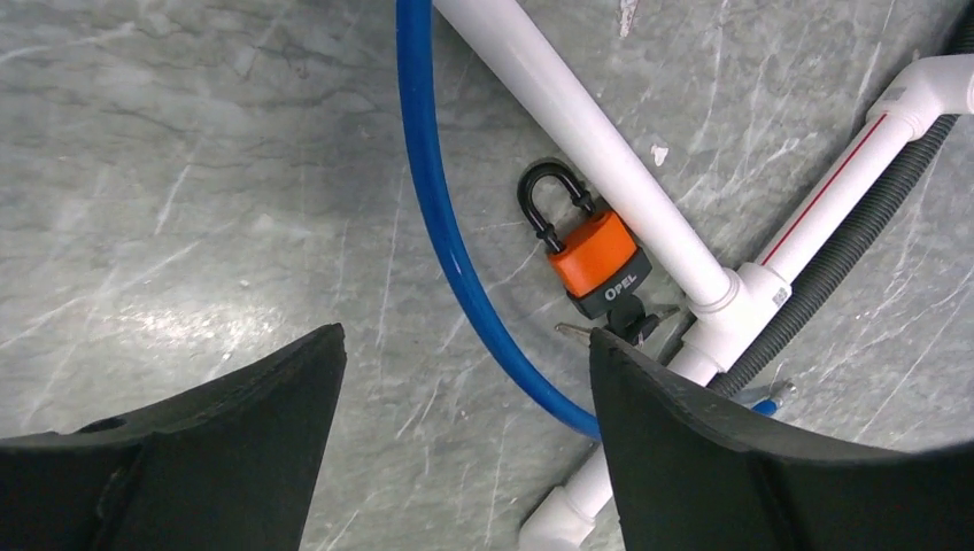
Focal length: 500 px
Operator: how long is the small orange-and-black padlock located at [600, 263] actually, not in the image
Use inches. Just the number.
Robot: 3.3
Operator: Would the small orange-and-black padlock located at [600, 263] go between two walls 2 inches apart? Yes or no?
Robot: yes
Operator: distance from the black ribbed hose located at [826, 270] to the small orange-and-black padlock located at [600, 263]? Use inches. Just the number.
Robot: 7.3
